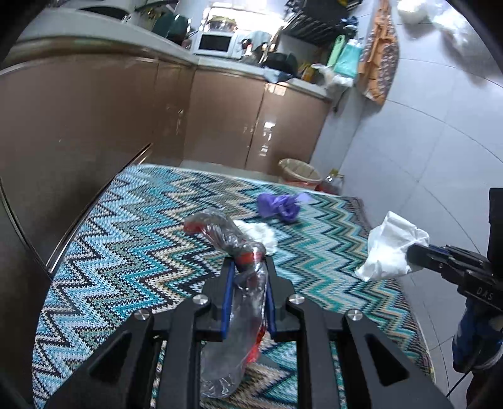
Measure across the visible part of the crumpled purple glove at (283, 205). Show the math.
Physical size ≈ 5.1 cm
Endpoints: (283, 194), (283, 221)
Size in pixels = 221 − 194 = 27 px
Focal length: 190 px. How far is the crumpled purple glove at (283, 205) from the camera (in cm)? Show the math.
Distance from the camera = focal length × physical size / size in pixels = 190 × 5.1 / 27 = 35.9 cm
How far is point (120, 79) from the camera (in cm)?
28.8
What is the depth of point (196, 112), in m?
1.081
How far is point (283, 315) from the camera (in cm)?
7.3
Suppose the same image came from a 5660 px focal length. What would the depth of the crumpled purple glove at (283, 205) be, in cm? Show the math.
Distance from the camera = focal length × physical size / size in pixels = 5660 × 5.1 / 27 = 1069.1 cm
